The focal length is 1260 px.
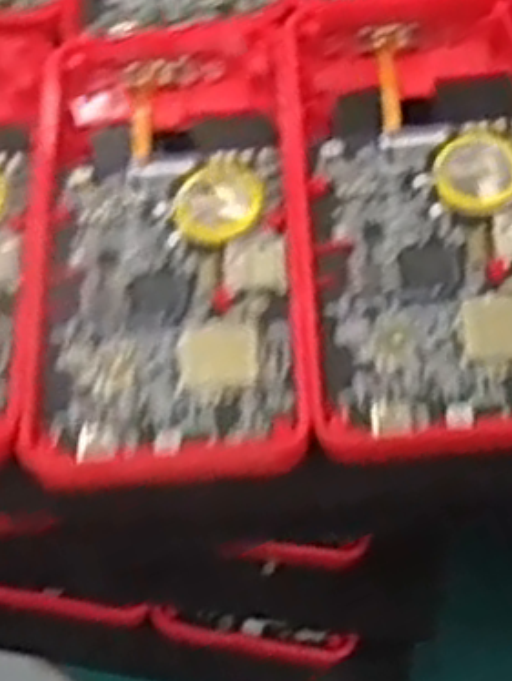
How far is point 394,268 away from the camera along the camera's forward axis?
287 mm

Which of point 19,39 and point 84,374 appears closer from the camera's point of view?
point 84,374

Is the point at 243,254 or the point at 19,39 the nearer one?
the point at 243,254

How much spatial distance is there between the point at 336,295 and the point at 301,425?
34 mm

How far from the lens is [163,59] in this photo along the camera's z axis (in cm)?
33.1

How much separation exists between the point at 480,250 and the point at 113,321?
8.5 centimetres

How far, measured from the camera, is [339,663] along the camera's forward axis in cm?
38.5

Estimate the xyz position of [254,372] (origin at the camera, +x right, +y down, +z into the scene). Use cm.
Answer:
(0.0, 0.7, 27.7)

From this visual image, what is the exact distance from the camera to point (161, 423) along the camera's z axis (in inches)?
10.77

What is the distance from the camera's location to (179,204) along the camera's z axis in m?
0.301

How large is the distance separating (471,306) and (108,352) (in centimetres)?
8.2

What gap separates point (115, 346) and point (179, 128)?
0.063 meters

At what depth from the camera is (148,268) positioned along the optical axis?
11.53 inches

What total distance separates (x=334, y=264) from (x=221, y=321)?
3.0cm

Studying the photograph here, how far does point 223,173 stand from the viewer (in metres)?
0.305

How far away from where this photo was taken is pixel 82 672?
400 mm

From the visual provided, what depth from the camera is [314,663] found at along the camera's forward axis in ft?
1.253

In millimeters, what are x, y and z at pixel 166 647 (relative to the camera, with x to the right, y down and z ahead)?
(-27, 92, 387)

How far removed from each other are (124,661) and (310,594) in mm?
60

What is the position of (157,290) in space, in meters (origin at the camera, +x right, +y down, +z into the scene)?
(-0.023, -0.012, 0.290)
